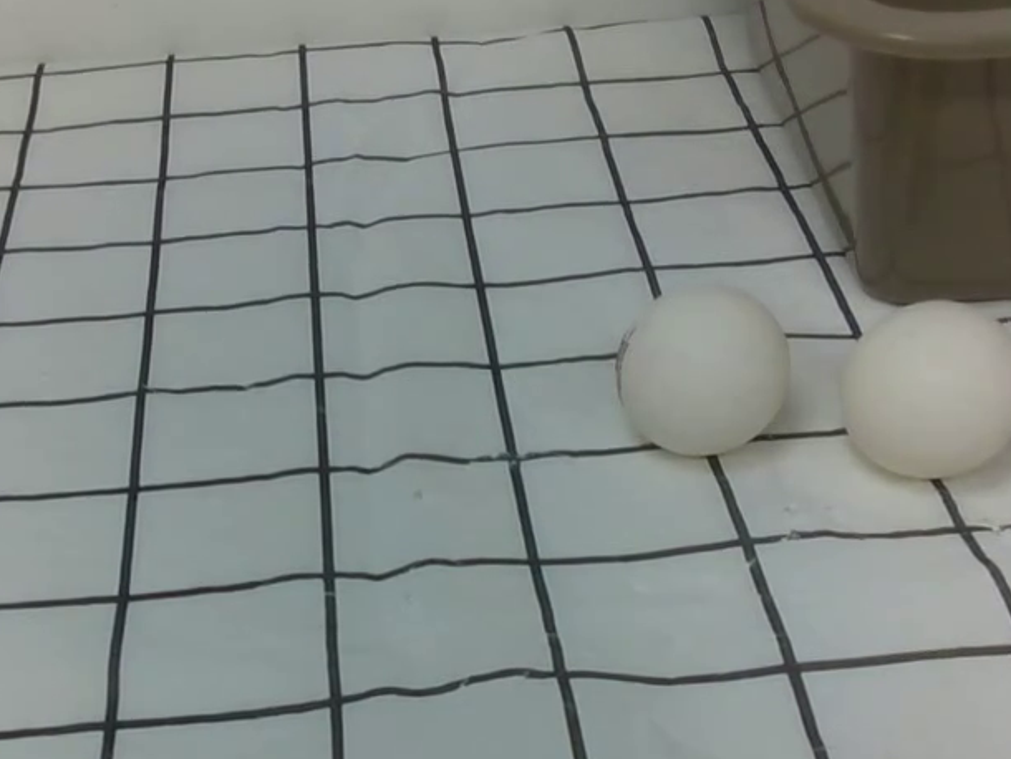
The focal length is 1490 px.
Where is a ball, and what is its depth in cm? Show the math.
Position in the image: (708, 358)
Edges: (617, 372), (788, 372)
Apparent size = 788 − 617 = 171 px
Physical size ≈ 3.9 cm
Depth = focal length × physical size ÷ apparent size = 1490 × 3.9 ÷ 171 = 34.0 cm
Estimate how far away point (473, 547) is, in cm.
34.3
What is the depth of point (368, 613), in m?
0.33
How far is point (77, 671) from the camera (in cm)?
32.4
